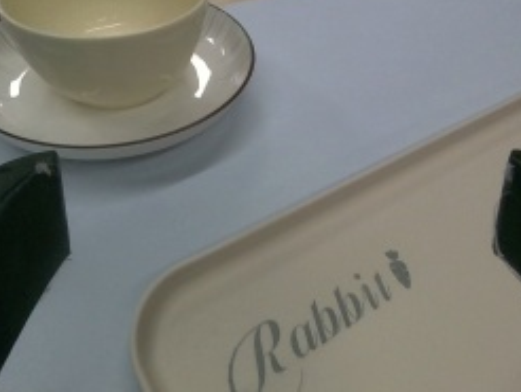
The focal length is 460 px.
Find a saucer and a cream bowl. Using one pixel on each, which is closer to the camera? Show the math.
Saucer: at (43, 121), depth: about 27.7 cm
Cream bowl: at (100, 7), depth: about 32.2 cm
Depths: 27.7 < 32.2
Closer: saucer
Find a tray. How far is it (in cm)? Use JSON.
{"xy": [358, 297], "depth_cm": 20.7}
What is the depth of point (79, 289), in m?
0.21
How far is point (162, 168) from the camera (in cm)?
26.4
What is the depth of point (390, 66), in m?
0.35
